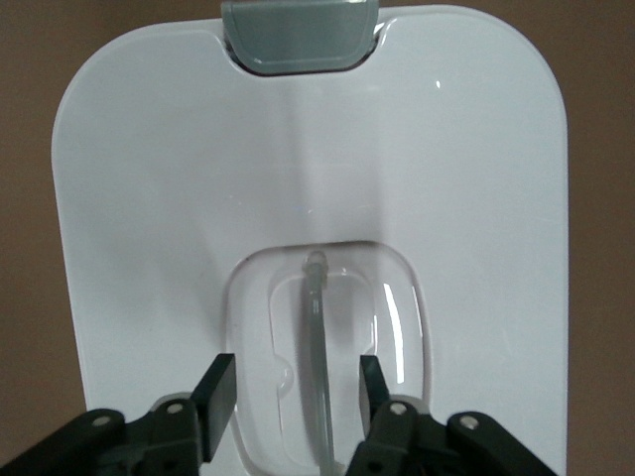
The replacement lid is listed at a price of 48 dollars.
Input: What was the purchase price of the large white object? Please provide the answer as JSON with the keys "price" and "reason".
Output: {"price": null, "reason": "The purchase price cannot be determined from the photo."}
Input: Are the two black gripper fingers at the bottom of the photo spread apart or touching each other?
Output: The two black gripper fingers are spread apart.
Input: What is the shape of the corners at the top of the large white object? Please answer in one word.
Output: Rounded
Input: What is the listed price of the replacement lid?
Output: The replacement lid is listed at 48 dollars.
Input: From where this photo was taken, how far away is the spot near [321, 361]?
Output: 183 mm.
